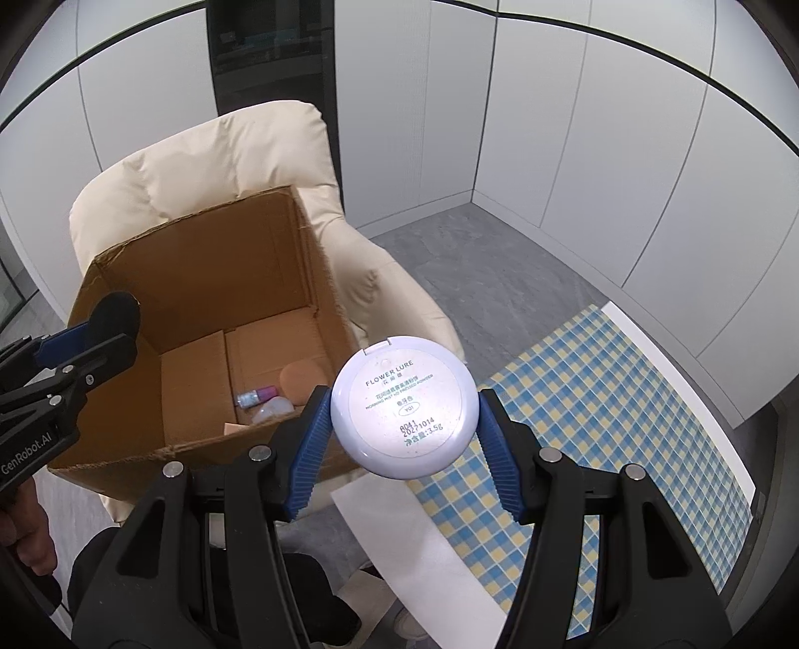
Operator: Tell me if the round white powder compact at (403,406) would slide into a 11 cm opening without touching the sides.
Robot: yes
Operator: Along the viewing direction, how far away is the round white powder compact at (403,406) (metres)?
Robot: 0.106 m
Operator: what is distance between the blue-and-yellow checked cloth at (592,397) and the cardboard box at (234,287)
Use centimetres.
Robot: 51.9 cm
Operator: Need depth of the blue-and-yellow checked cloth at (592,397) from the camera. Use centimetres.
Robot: 34.8 cm
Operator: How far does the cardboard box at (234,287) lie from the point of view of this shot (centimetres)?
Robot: 38.6 cm
